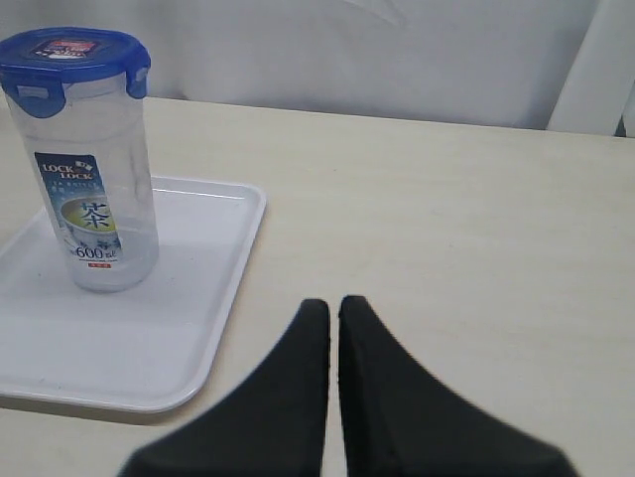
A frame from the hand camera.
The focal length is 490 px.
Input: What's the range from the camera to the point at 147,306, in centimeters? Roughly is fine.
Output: Roughly 37 centimeters.
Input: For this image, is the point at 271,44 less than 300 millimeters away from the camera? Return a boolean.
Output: False
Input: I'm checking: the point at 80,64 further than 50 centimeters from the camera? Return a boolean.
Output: False
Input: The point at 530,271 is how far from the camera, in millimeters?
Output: Roughly 439 millimeters.
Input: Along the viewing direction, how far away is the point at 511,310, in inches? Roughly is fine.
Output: Roughly 16 inches.
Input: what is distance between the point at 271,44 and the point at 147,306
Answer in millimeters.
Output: Roughly 440 millimeters.
